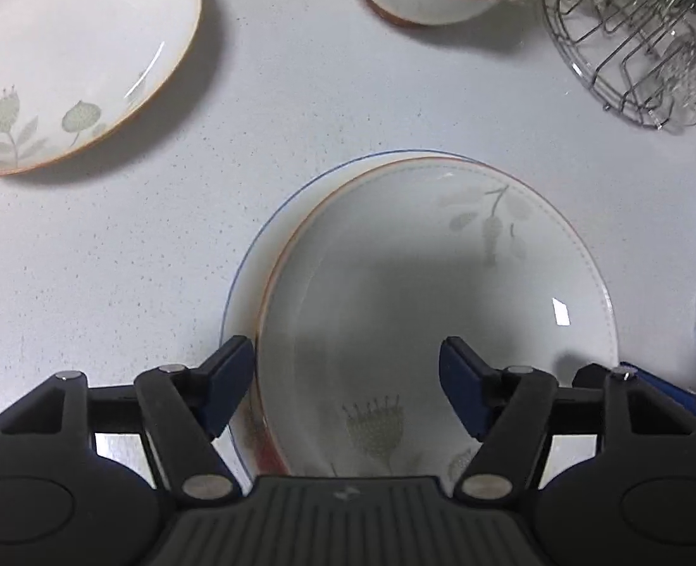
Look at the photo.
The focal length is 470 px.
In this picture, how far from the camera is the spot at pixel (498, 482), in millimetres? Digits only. 65
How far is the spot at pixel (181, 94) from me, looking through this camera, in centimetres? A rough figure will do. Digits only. 23
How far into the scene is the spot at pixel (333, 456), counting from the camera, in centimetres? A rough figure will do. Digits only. 20
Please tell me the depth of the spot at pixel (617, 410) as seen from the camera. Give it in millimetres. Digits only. 81
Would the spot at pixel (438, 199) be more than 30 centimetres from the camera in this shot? no
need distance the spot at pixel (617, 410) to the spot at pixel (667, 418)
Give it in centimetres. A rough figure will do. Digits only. 1
